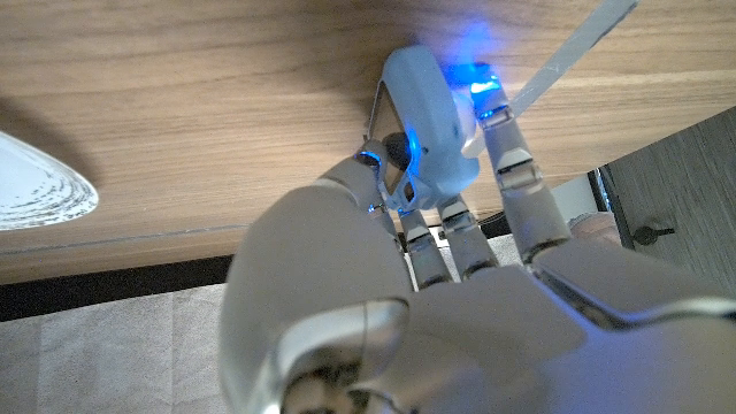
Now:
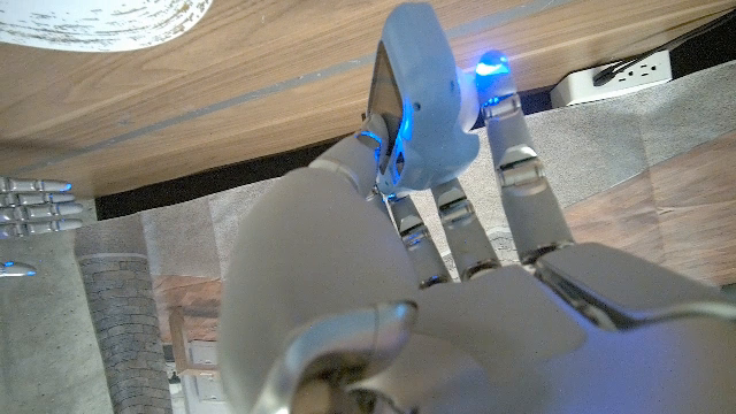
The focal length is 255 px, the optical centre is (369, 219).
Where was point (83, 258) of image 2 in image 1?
out of view
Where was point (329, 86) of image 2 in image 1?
[219, 233]
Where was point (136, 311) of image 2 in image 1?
out of view
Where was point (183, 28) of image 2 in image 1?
[43, 223]
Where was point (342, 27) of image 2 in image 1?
[227, 212]
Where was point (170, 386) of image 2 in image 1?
out of view
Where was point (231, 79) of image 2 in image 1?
[103, 232]
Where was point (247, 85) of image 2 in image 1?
[123, 234]
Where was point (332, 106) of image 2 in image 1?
[224, 241]
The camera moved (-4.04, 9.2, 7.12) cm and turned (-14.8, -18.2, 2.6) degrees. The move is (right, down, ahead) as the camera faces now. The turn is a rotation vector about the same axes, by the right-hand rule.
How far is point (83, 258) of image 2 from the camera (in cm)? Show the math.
Same point in image 1: out of view, so can't triangulate
Depth ≈ 72.9 cm
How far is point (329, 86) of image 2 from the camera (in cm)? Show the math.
Same point in image 1: (219, 233)
Lens distortion: small, but non-square pixels can throw off triangulation
Depth ≈ 35.9 cm
